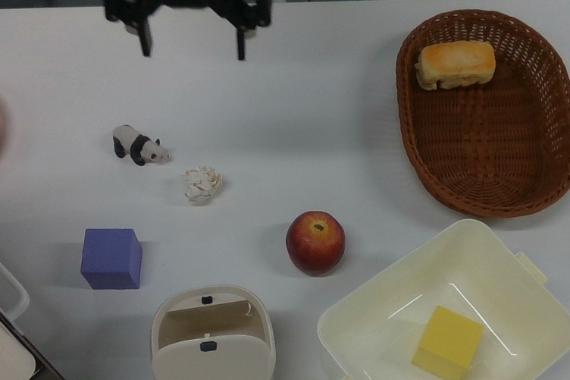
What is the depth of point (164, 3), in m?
0.592
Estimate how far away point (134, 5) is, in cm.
62.1
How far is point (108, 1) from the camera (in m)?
0.598
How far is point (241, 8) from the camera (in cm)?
62.5
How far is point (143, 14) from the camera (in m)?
0.610
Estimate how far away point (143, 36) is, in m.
0.634
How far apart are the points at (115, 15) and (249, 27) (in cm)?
12.2
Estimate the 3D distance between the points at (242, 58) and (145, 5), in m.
0.104
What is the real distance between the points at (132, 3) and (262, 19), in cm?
12.3
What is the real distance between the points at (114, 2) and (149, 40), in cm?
5.9
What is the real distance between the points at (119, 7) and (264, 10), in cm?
13.1
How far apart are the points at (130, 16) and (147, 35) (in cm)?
3.2
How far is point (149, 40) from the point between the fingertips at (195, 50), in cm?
4.4
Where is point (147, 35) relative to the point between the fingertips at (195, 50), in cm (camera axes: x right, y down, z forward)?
-4.2, -0.8, -2.0
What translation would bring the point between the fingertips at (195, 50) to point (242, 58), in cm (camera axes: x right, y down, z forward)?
4.7, 1.0, -0.9
